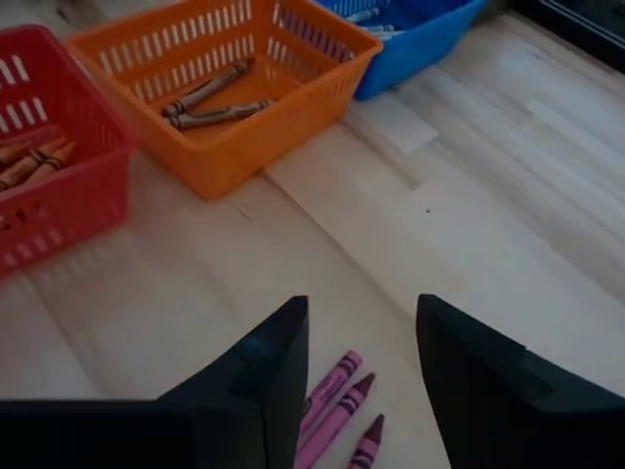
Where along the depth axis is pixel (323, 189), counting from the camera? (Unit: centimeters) Approx. 26.7cm.
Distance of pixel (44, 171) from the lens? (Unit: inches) Approx. 9.1in.
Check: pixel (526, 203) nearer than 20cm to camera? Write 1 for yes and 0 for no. 0
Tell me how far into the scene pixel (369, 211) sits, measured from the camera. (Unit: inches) Approx. 10.3in.
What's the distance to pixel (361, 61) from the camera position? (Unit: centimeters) Approx. 25.7cm.
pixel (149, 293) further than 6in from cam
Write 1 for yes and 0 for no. 1
